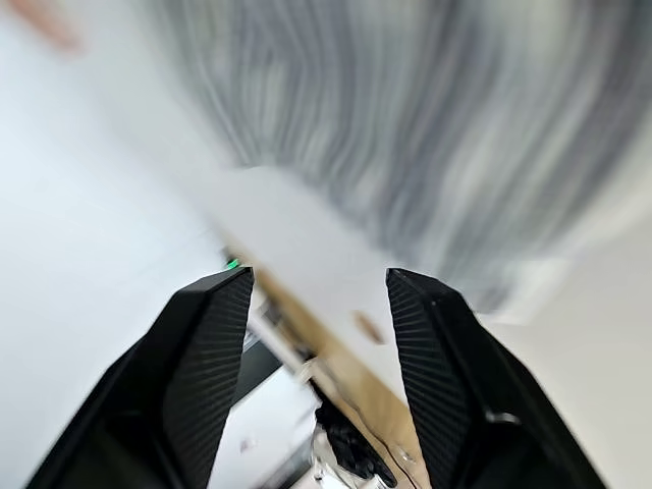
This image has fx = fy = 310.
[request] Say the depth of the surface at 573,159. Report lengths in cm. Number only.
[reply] 9.2
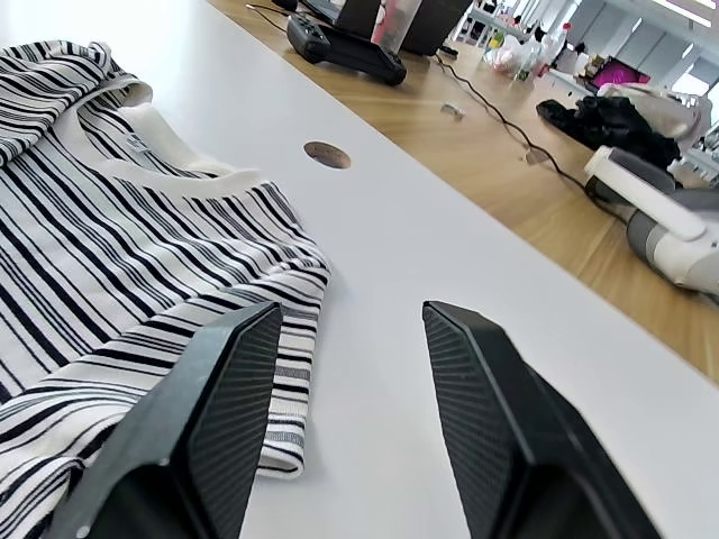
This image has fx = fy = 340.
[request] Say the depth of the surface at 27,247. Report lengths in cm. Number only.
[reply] 16.7
